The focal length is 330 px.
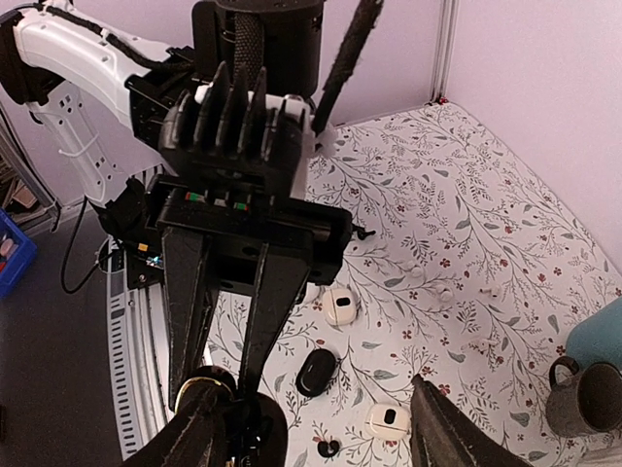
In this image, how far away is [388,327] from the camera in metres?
0.439

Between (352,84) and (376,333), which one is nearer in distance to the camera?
(376,333)

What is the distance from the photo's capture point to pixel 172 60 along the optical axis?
0.749 ft

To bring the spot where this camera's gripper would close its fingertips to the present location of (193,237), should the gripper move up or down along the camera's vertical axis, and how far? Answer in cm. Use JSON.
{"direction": "up", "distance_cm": 5.0}

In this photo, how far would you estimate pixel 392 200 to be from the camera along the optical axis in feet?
1.900

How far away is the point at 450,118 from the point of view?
727mm

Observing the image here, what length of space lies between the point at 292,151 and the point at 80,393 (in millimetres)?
551

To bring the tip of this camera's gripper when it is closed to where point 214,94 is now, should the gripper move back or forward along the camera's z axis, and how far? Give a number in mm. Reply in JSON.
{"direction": "back", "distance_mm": 23}

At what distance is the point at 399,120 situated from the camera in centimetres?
72.9

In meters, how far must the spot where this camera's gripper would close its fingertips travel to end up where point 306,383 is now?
0.318

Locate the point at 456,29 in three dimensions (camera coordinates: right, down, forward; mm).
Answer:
(349, -488, 650)

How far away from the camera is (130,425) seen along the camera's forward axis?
0.364 meters

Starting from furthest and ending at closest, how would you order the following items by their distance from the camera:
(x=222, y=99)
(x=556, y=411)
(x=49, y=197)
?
1. (x=49, y=197)
2. (x=556, y=411)
3. (x=222, y=99)

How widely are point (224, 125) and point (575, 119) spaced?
0.659 m

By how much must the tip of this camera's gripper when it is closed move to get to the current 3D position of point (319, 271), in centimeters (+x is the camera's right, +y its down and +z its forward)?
(0.2, -3.2, 7.4)

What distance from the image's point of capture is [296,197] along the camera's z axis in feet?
0.514

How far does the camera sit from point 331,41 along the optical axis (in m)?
0.628

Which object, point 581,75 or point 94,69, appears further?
point 581,75

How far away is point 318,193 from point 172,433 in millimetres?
554

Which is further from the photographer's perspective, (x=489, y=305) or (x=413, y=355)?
(x=489, y=305)

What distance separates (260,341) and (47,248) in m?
0.728

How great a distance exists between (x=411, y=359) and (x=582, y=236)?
42.5 centimetres

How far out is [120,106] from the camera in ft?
0.700

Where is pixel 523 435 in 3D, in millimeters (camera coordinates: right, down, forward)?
(277, 267, 317)

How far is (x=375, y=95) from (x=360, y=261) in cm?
47.6

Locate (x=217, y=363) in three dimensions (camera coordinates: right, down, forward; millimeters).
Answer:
(-132, 183, 423)

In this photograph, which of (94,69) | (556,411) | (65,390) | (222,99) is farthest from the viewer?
(65,390)
